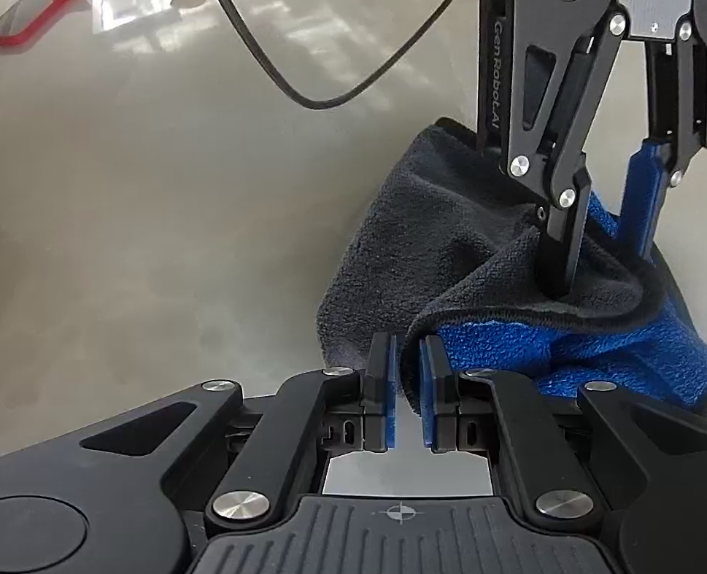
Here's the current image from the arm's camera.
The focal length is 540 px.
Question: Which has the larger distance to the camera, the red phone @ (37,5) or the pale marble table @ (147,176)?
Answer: The red phone.

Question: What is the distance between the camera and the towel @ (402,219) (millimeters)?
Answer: Around 282 millimeters.

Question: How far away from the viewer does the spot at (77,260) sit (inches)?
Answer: Around 12.1 inches.

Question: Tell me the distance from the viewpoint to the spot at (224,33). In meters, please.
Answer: Around 0.434 meters.

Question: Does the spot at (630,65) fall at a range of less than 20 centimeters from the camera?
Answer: No.

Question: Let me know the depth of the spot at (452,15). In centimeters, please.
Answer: Around 44.3 centimeters.

